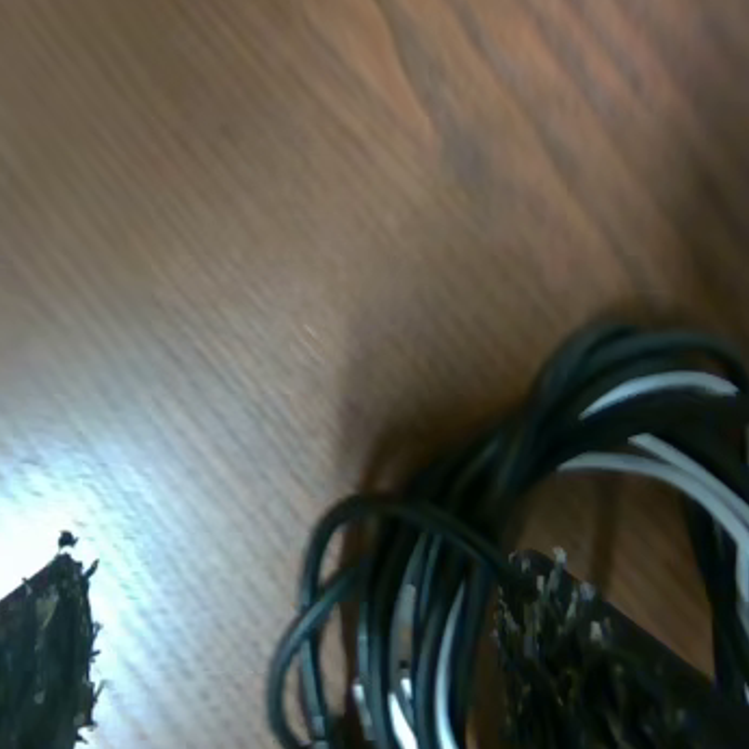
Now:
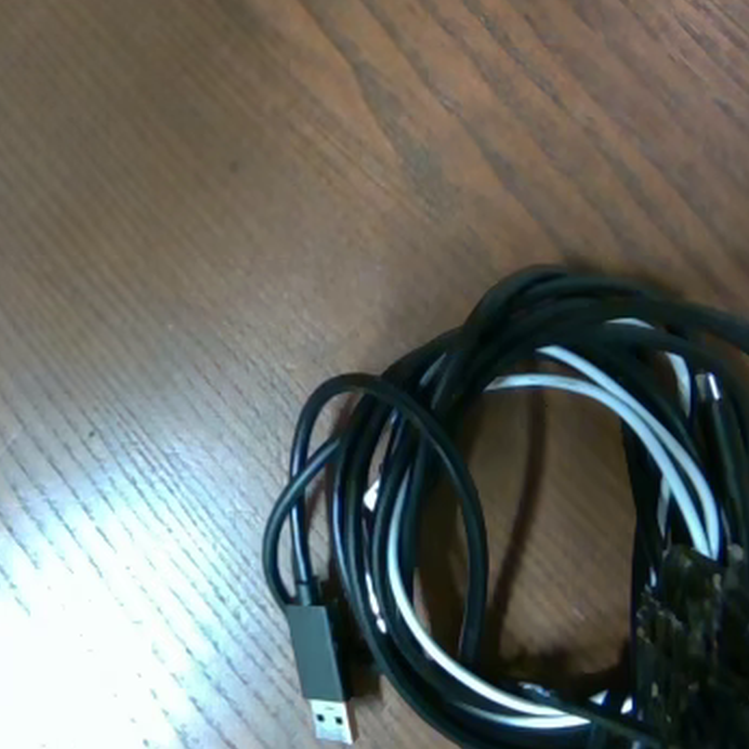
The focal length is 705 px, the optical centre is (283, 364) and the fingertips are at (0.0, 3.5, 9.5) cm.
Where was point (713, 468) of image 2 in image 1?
out of view
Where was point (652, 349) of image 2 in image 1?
[737, 423]
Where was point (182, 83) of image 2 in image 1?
[170, 19]
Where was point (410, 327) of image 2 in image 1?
[438, 350]
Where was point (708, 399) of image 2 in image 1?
out of view
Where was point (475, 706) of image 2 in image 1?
out of view
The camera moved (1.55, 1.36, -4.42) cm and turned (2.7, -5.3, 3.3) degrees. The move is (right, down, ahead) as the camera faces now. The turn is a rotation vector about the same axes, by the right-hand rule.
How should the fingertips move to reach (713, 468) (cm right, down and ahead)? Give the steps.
In image 1: out of view, so can't triangulate
Depth by eye: about 17.5 cm
Right of the camera = (x - centre x) * depth / focal length = (713 - 283) * 17.5 / 705 = 10.7 cm
Down from the camera = (y - centre y) * depth / focal length = (468 - 364) * 17.5 / 705 = 2.6 cm
From the fingertips = (right, down, depth) - fingertips = (10.7, 2.6, 17.5) - (0.0, 3.5, 9.5) = (10.7, -0.9, 8.0) cm
Between the fingers? no
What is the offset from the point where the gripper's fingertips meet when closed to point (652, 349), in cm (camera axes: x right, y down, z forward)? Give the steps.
In image 1: (737, 423)
Lens distortion: small
With the camera's turn undone = (737, 423) rotated by (-2.7, 5.3, -3.3) degrees = (842, 432)
Shift in x = 842 - 652 = 190 px
Pixels from centre = 842 - 283 = 559 px
Depth = (focal length * move right - pixels from centre * move ahead) / shift = (705 * 1.55 - 559 * (-4.42)) / 190 = (1092.75 - (-2470.78)) / 190 = 3563.53 / 190 = 18.8 cm
Right of the camera = (x - centre x) * depth / focal length = (652 - 283) * 18.8 / 705 = 9.8 cm
Down from the camera = (y - centre y) * depth / focal length = (349 - 364) * 18.8 / 705 = -0.4 cm
From the fingertips = (right, down, depth) - fingertips = (9.8, -0.4, 18.8) - (0.0, 3.5, 9.5) = (9.8, -3.9, 9.3) cm
Between the fingers? no
